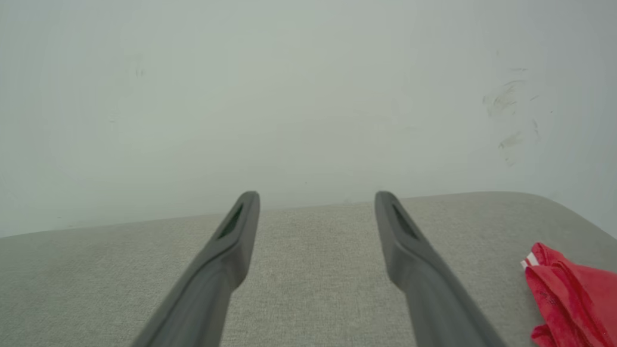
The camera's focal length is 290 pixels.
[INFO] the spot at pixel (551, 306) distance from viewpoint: 21 cm
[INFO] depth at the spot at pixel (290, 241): 38 cm
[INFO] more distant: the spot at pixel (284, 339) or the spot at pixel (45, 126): the spot at pixel (45, 126)
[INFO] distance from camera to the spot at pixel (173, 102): 63 cm
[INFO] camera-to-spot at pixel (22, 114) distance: 67 cm
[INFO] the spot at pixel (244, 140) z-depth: 64 cm
